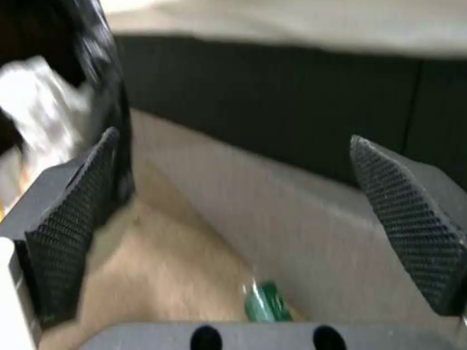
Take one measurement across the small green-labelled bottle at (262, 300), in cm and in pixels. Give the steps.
Physical size ~ 5.7 cm
Edges: (244, 301), (283, 300)
Size in the image = sqrt((283 - 244)**2 + (301 - 300)**2) = 39 px
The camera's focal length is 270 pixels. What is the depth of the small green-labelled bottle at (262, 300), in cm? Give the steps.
Distance = focal length * physical size / size in the image = 270 * 5.7 / 39 = 39.5 cm
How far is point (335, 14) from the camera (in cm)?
24.2
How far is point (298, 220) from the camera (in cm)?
34.8
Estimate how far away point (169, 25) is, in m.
0.386
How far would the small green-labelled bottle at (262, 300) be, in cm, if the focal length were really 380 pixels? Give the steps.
Distance = focal length * physical size / size in the image = 380 * 5.7 / 39 = 55.5 cm
